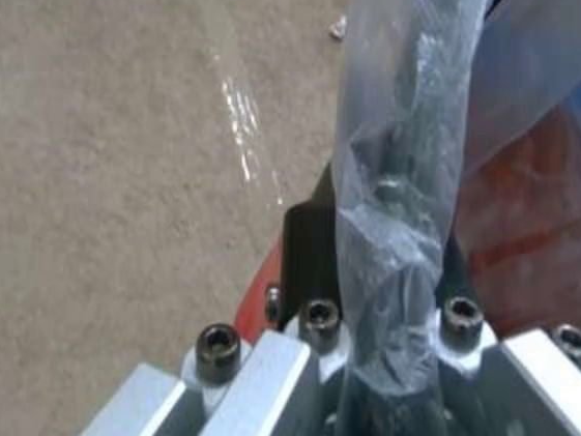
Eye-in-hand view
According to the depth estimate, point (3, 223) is 49.6cm from the camera.
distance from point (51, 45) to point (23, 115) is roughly 8.2cm
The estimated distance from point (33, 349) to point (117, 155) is 17.5cm.
